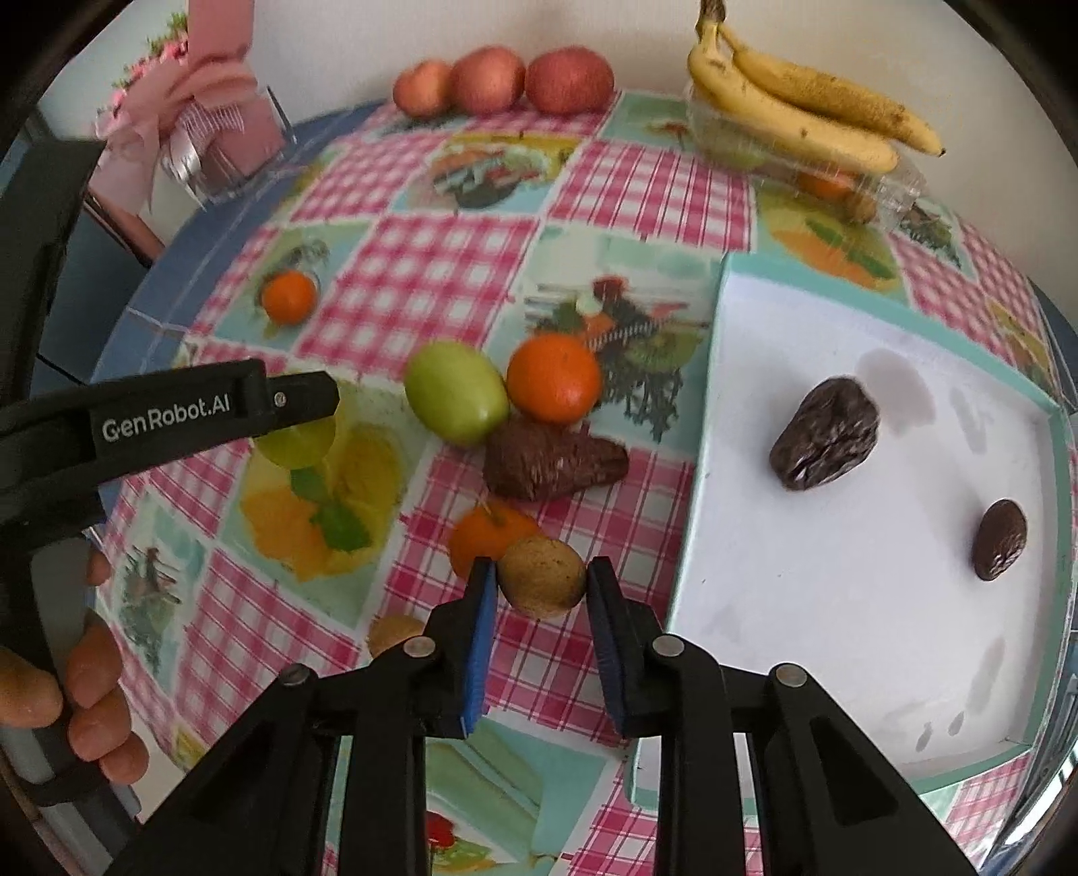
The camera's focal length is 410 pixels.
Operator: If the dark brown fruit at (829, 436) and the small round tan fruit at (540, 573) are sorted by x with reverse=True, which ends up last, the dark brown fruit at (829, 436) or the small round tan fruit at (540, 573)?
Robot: The small round tan fruit.
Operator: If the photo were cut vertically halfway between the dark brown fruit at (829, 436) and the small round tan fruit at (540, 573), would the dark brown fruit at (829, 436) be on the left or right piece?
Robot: Right.
